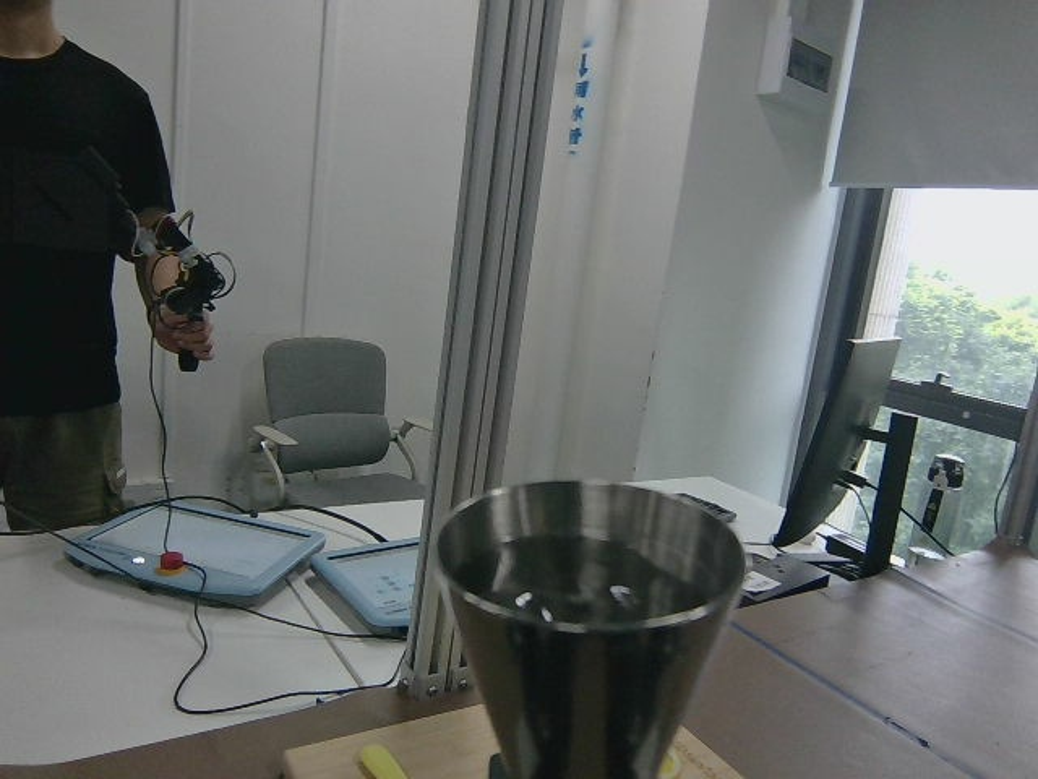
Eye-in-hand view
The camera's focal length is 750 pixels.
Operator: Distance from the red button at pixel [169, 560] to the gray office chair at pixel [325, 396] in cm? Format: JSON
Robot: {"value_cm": 148.4}
